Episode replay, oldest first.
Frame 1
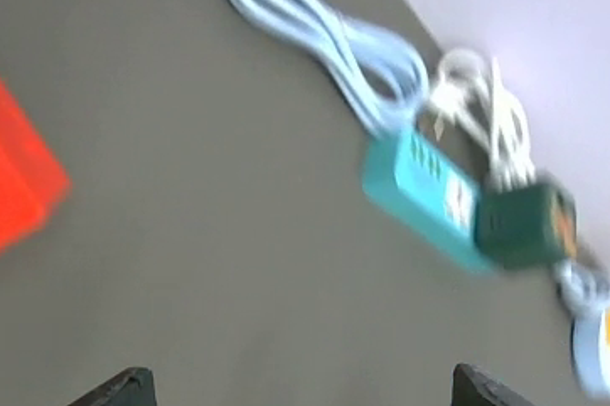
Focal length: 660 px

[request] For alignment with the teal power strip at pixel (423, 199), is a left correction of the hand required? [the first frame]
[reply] No
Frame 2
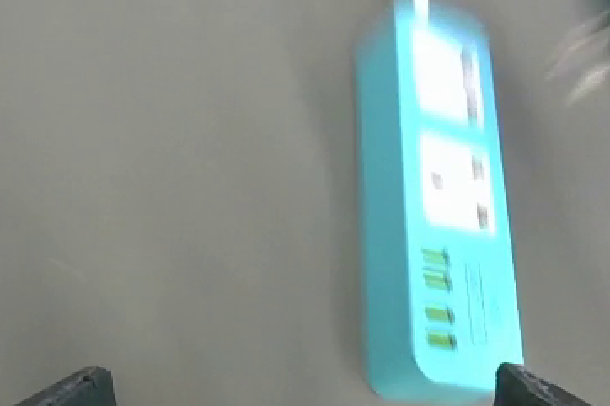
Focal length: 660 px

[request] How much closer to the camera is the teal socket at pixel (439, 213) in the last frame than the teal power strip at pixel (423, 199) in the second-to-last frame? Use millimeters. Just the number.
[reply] 226
